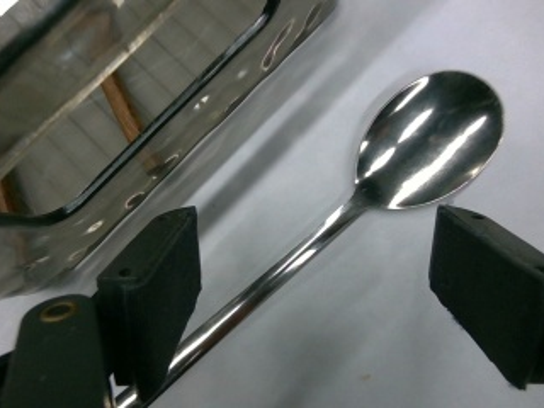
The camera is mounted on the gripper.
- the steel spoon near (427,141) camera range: 0.12 meters
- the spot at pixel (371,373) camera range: 0.12 meters
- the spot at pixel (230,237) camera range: 0.13 meters
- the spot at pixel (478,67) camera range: 0.13 meters
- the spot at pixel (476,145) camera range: 0.12 meters
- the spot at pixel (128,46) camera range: 0.07 meters
